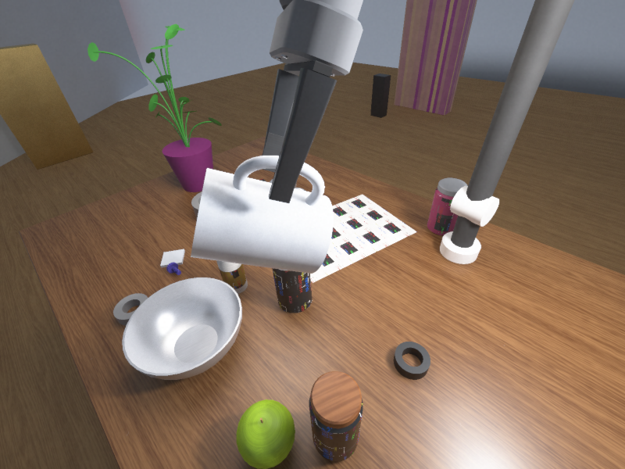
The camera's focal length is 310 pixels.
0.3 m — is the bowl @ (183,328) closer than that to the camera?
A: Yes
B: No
B: No
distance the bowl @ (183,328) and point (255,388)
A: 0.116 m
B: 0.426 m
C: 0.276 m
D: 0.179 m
D: 0.179 m
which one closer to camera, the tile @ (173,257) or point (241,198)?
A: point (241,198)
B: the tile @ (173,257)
A: point (241,198)
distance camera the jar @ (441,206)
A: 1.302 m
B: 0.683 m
B: 0.683 m
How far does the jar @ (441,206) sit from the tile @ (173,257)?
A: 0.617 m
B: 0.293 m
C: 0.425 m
A: 0.617 m
